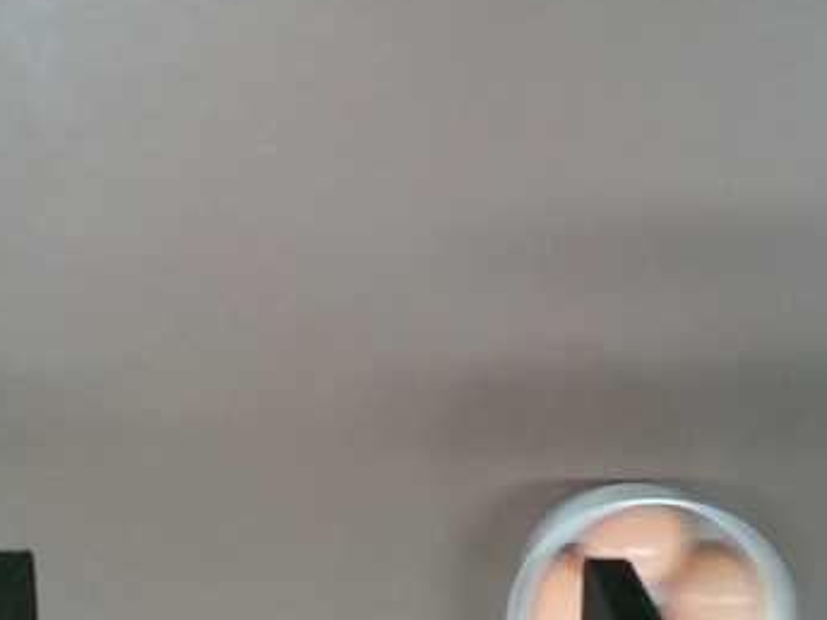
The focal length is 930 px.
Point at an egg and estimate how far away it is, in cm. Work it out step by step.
Position in the image: (647, 534)
Endpoints: (602, 516), (684, 559)
Span in the image = √((684 − 602)² + (559 − 516)²) = 93 px
True span ≈ 4.0 cm
Depth = focal length × true span ÷ span in the image = 930 × 4.0 ÷ 93 = 40.0 cm
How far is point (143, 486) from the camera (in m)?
0.45
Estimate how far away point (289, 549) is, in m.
0.46
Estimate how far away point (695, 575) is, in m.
0.41
